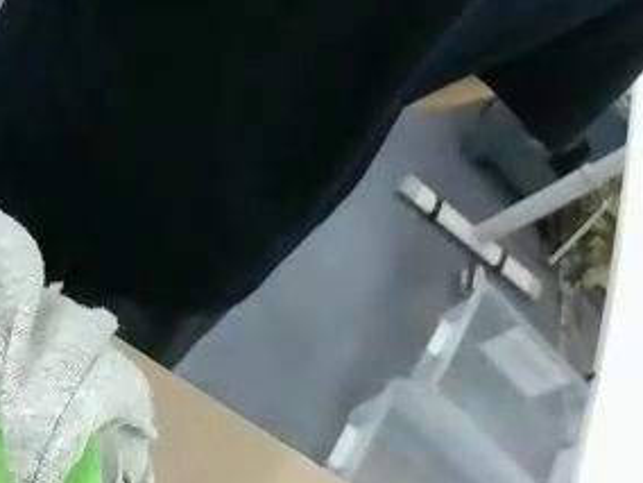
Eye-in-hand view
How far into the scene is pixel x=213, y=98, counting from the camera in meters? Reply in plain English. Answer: 0.52 meters, roughly.
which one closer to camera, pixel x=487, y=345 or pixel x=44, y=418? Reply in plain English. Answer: Pixel x=44, y=418.
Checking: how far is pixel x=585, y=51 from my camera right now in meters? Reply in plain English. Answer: 0.48 meters.
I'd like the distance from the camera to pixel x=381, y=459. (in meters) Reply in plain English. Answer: I'd say 1.67 meters.
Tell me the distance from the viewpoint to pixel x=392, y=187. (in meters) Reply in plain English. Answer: Depth: 2.15 meters.
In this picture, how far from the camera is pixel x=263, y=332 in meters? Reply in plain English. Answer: 1.76 meters, roughly.
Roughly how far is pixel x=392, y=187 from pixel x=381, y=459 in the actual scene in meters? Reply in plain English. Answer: approx 0.76 meters
